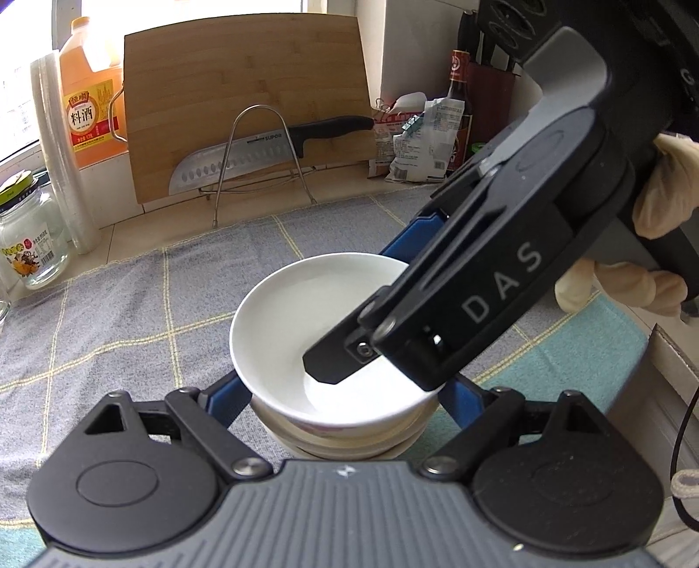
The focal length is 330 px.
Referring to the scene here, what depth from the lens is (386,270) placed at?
0.184m

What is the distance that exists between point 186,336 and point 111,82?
0.393 metres

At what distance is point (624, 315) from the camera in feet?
1.009

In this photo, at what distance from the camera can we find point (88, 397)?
206 millimetres

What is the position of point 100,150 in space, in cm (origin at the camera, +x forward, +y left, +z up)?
(34.9, 36.8, 21.3)

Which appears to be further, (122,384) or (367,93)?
(367,93)

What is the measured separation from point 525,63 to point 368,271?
0.140 m

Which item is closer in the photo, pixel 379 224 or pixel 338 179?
pixel 379 224

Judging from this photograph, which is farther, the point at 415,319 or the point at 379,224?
the point at 379,224

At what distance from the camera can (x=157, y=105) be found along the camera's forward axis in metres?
0.319

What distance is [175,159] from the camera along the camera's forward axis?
13.94 inches

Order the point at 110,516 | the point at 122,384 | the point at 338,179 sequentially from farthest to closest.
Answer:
the point at 338,179
the point at 122,384
the point at 110,516

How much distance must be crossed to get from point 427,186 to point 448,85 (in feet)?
0.660

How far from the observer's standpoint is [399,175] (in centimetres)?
52.9

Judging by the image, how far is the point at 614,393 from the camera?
229mm

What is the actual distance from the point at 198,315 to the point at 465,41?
2.067 feet

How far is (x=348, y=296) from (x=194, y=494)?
153mm

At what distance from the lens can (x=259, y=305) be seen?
167 mm

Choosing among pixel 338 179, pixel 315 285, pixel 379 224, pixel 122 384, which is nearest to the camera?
pixel 315 285

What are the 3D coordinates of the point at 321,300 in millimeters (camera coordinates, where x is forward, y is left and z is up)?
(192, 15, -5)

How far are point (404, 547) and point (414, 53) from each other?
67.2 centimetres

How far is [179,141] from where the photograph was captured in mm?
348

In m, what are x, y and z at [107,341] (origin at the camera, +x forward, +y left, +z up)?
(0.249, 0.230, -0.047)
